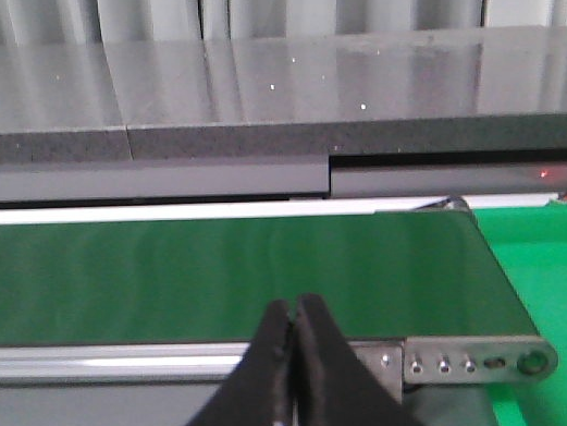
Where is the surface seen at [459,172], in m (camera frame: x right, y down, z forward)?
(0.199, -0.046, 0.603)

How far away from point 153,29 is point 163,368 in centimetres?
97.7

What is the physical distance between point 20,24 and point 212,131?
80.7 centimetres

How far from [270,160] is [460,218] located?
0.815ft

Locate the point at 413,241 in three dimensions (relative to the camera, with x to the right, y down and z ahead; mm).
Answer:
(93, 20, 386)

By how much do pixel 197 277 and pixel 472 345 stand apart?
176mm

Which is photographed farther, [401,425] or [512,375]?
[512,375]

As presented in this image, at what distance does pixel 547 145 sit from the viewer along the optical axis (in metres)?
0.564

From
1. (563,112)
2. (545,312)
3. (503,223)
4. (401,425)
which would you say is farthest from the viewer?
(563,112)

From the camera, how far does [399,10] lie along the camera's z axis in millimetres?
1088

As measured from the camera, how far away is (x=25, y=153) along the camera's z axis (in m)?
0.599

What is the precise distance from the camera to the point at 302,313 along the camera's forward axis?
4.11 inches

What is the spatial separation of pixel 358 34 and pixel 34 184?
0.706m

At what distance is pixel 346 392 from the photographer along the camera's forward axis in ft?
0.255

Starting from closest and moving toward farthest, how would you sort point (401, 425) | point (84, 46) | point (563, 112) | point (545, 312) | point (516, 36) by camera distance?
point (401, 425), point (545, 312), point (563, 112), point (516, 36), point (84, 46)

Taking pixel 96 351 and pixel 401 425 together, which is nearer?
pixel 401 425

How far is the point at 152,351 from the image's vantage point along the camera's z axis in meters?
0.306

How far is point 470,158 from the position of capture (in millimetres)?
600

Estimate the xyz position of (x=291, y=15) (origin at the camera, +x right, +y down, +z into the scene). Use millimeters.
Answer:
(16, -419, 1129)

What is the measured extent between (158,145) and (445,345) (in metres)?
0.398

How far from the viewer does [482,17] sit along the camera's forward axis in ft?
3.569

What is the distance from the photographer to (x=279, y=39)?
106.5 centimetres

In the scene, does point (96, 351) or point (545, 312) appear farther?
point (545, 312)
